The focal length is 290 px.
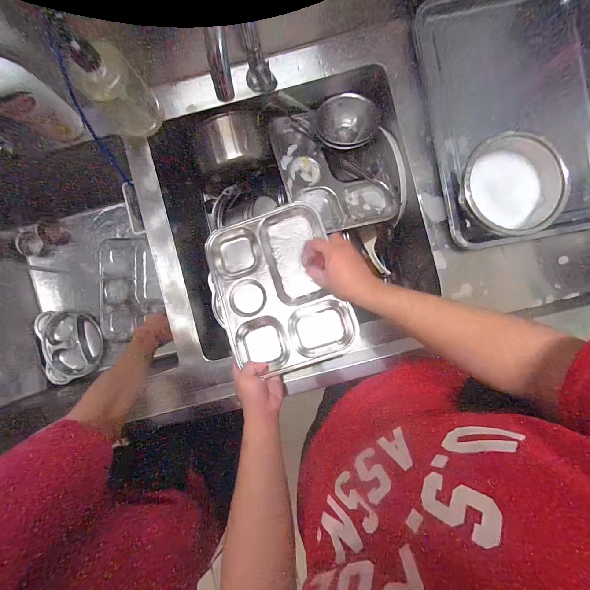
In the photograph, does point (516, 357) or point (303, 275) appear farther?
point (303, 275)

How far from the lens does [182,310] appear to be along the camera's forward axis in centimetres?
57.5

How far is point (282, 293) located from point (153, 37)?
0.505 meters

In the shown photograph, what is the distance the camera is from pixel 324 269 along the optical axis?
0.490 meters

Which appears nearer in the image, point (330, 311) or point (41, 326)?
point (330, 311)

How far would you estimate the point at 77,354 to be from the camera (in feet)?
2.704

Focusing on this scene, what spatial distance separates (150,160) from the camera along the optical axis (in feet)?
1.878

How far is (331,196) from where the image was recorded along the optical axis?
62.0cm

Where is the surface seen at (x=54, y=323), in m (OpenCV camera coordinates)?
(-0.692, 0.083, 0.822)

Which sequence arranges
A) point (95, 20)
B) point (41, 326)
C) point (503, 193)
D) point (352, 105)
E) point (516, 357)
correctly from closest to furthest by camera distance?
point (516, 357) < point (95, 20) < point (503, 193) < point (352, 105) < point (41, 326)

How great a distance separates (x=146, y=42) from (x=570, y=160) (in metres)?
0.826

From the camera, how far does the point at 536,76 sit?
0.554 metres

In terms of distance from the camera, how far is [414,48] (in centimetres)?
55.0

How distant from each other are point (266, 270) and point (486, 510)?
1.475 ft

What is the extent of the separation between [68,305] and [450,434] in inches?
39.04

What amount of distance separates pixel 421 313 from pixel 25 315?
107.2cm

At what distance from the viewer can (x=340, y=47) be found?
0.572 metres

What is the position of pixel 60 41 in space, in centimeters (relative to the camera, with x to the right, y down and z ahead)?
(-32.9, -35.5, 40.0)

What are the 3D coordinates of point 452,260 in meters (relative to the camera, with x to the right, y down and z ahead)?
(0.312, -0.069, 0.566)

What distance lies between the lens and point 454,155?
54.5cm

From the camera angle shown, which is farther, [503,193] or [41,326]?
[41,326]

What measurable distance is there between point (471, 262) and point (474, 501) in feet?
1.579

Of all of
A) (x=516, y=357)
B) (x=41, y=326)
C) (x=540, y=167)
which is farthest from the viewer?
(x=41, y=326)
